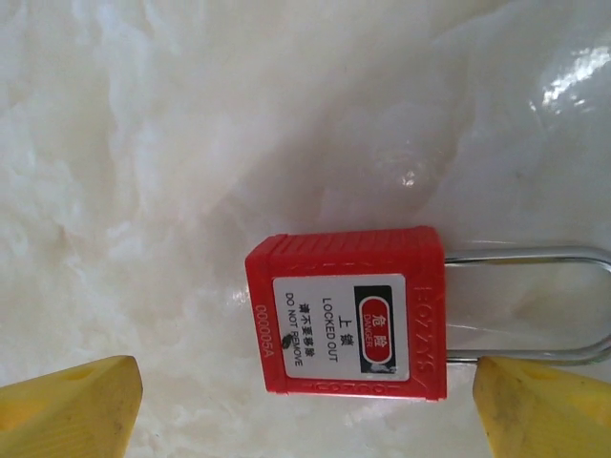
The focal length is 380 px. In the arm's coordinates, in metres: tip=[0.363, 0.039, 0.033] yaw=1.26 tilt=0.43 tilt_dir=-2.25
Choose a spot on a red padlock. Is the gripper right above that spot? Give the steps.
Red padlock: at (349, 315)
Spot straight below the gripper: (313, 367)
Error right in the picture ≈ 0.009 m
Error up in the picture ≈ 0.018 m
Picture right, in the arm's axes = (cos(yaw), sin(yaw)) = (cos(1.26), sin(1.26)) = (0.306, 0.952)
Picture up, in the arm's axes = (-sin(yaw), cos(yaw)) = (-0.952, 0.306)
Move = error right × picture right + error up × picture up = 0.009 × (0.306, 0.952) + 0.018 × (-0.952, 0.306) = (-0.014, 0.014) m
Target = tip + move = (0.363, 0.039) + (-0.014, 0.014) = (0.349, 0.053) m
Distance to move = √((-0.014)² + 0.014²) = 0.01980 m
Lined up (within 0.02 m)? 0.01980 < 0.02, so yes
